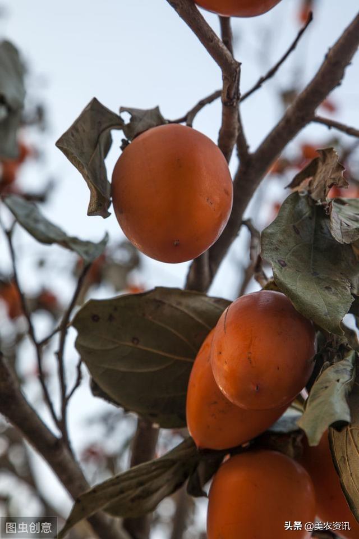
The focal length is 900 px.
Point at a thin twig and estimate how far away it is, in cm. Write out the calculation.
Location: (31, 328)
Opposite edges: (5, 230), (58, 425)
Size in the image = √((58 − 5)² + (425 − 230)²) = 202 px
True size ≈ 12.9 cm
Depth = focal length × true size ÷ size in the image = 900 × 12.9 ÷ 202 = 57.5 cm
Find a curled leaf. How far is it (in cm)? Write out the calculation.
Location: (92, 151)
Opposite edges: (90, 102), (95, 214)
Size in the image = √((95 − 90)² + (214 − 102)²) = 112 px
True size ≈ 5.5 cm
Depth = focal length × true size ÷ size in the image = 900 × 5.5 ÷ 112 = 44.2 cm
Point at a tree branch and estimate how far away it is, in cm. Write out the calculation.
Location: (279, 63)
Opposite edges: (242, 101), (312, 14)
Size in the image = √((312 − 242)² + (101 − 14)²) = 112 px
True size ≈ 6.6 cm
Depth = focal length × true size ÷ size in the image = 900 × 6.6 ÷ 112 = 53.0 cm
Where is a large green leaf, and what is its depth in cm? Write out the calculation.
Location: (147, 347)
Opposite edges: (105, 391), (197, 293)
Size in the image = √((197 − 105)² + (391 − 293)²) = 134 px
True size ≈ 7.5 cm
Depth = focal length × true size ÷ size in the image = 900 × 7.5 ÷ 134 = 50.4 cm
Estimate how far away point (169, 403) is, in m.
0.506
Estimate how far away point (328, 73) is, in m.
0.510
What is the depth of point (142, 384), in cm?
50.8
